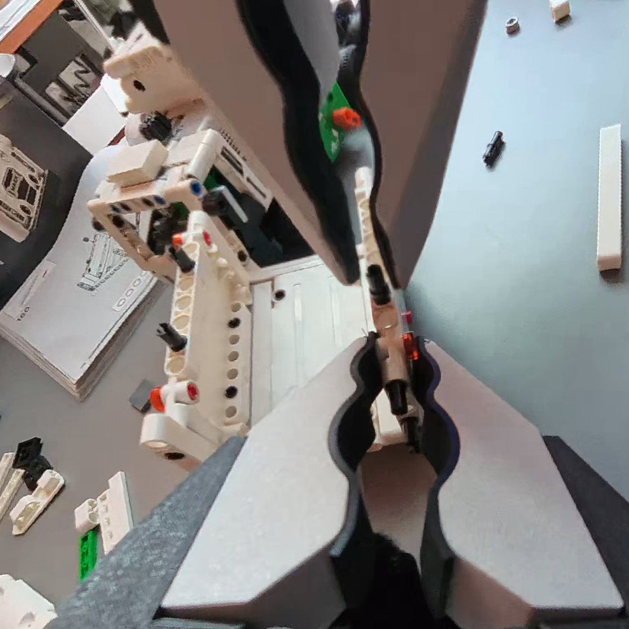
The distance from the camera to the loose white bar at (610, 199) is 16 cm.
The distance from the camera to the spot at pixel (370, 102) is 10 cm.
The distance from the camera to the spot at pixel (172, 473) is 23 cm.
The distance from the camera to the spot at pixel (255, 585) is 6 cm.
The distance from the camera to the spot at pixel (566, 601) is 5 cm.
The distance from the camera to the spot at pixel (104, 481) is 25 cm.
